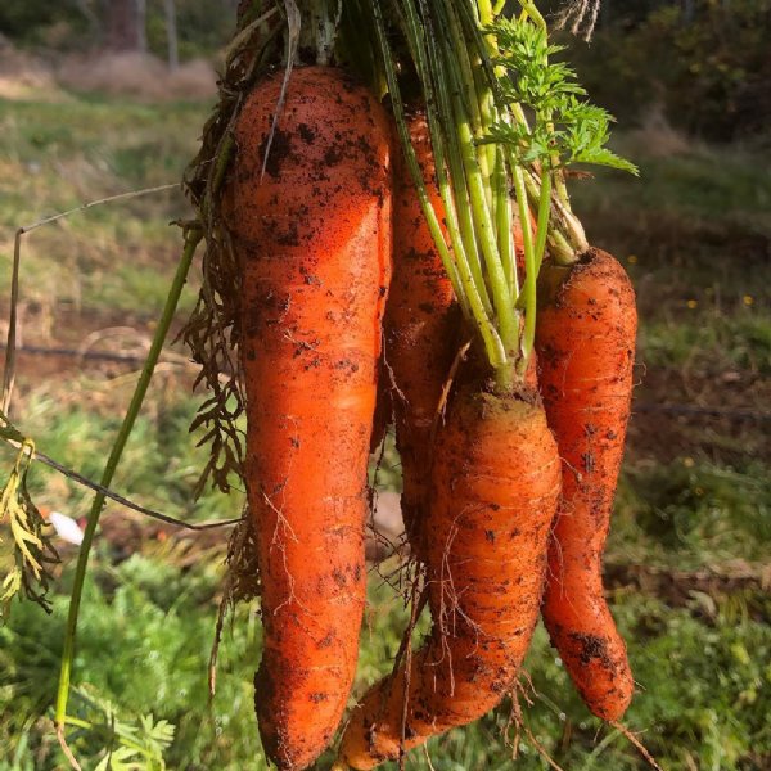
Taking its longest dimension, the plant stem at (112, 468) measures about 16.9 cm.
The maximum extent of the orange carrot at (590, 461) is roughly 16.5 cm.
